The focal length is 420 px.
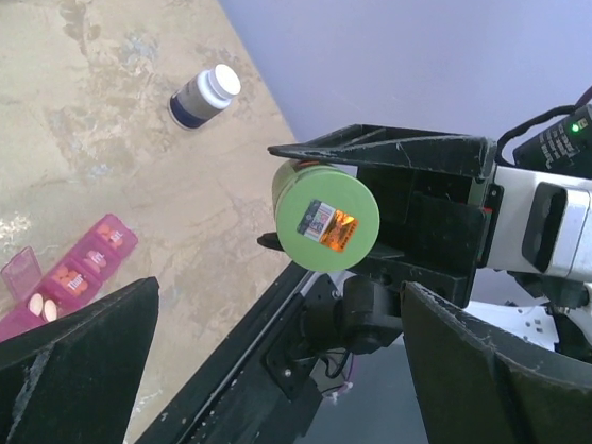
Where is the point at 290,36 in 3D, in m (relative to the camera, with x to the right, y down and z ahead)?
(-0.009, -0.317, 0.704)

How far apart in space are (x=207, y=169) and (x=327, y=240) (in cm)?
37.1

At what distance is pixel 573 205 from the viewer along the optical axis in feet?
0.604

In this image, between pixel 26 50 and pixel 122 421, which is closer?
pixel 122 421

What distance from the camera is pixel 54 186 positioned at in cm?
37.9

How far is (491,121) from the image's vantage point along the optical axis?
24.75 inches

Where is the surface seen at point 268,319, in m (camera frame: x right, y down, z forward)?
(-0.036, 0.126, 0.538)

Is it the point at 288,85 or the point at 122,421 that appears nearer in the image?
the point at 122,421

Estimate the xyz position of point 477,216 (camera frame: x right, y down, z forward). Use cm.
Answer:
(10.1, -0.3, 22.9)

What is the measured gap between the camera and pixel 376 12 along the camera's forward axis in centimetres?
63.2

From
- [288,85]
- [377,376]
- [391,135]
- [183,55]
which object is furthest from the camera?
[288,85]

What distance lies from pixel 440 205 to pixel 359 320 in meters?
0.257

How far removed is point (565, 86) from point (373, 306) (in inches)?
16.37

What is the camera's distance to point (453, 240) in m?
0.241

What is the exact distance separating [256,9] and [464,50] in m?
0.352

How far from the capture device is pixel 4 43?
38.4cm

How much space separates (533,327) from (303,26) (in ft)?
1.853

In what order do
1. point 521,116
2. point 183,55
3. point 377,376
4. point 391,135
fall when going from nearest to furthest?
point 391,135 < point 183,55 < point 521,116 < point 377,376

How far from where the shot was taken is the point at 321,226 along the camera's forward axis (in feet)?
0.649

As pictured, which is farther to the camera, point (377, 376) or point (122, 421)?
point (377, 376)

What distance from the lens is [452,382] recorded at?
0.322 feet

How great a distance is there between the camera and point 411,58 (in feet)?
2.095

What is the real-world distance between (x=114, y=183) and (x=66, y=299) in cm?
13.4
